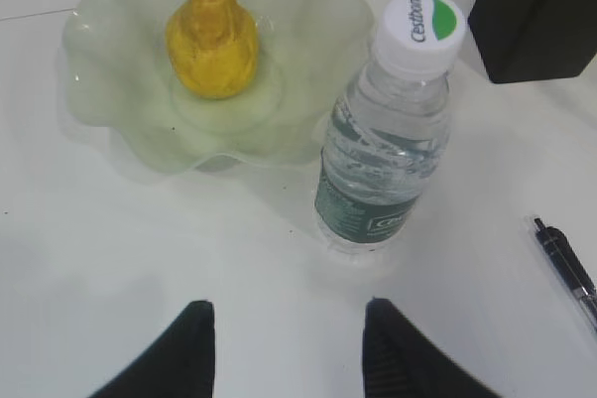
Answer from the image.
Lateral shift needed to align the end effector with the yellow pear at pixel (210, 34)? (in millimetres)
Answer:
Left: 49mm.
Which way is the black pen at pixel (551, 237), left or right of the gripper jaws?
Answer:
Right.
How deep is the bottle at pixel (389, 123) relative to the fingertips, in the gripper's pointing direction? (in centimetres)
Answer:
10.8cm.
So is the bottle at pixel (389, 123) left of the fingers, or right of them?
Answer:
Right.
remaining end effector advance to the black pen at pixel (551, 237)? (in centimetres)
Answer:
19.7cm.
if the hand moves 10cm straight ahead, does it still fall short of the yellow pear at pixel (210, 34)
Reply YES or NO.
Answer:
YES.
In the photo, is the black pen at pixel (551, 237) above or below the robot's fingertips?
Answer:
Above.
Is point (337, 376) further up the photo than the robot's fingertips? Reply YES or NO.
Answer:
NO.
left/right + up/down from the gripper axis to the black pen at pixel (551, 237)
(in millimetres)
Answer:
Right: 177mm, down: 63mm.
